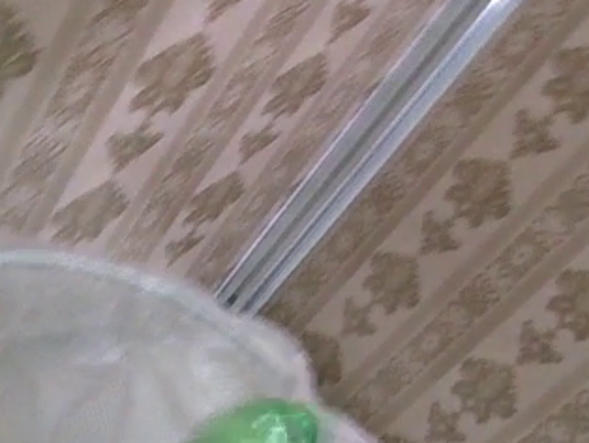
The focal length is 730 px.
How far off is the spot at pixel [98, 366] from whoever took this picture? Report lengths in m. 0.357m from the camera.
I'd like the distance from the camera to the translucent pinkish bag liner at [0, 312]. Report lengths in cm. Roughly 32.1cm.
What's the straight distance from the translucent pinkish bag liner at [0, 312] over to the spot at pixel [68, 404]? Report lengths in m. They're about 0.064m apart.
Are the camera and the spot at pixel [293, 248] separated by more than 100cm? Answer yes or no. No
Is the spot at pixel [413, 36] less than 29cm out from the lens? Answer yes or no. No
